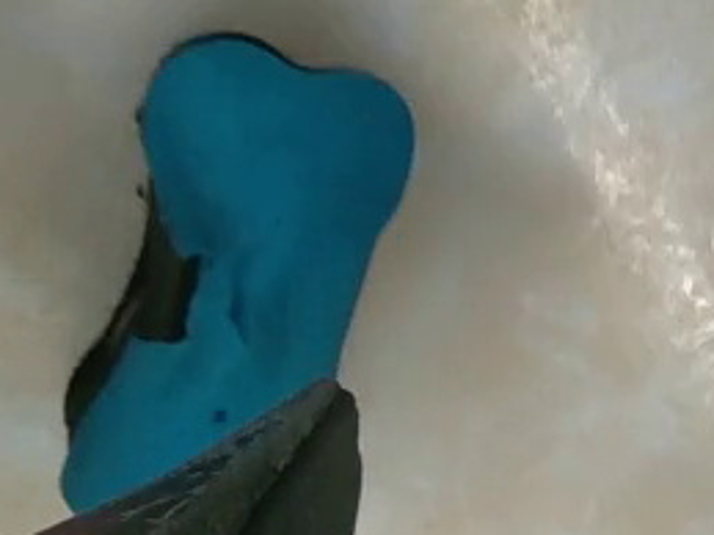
Say which is more distant from the camera: point x=538, y=398 or point x=285, y=136. Point x=538, y=398
How much depth separates point x=340, y=503 from point x=326, y=205? Roughly 28 mm
Checking: how far is point x=326, y=205 from point x=340, y=503? Roughly 46 mm
Depth estimate for point x=442, y=4, please. Roughly 189 mm
So how far away from us is point x=511, y=464 in this picture? Roughly 212 mm
Say the depth of point x=401, y=266. Roughly 200 mm
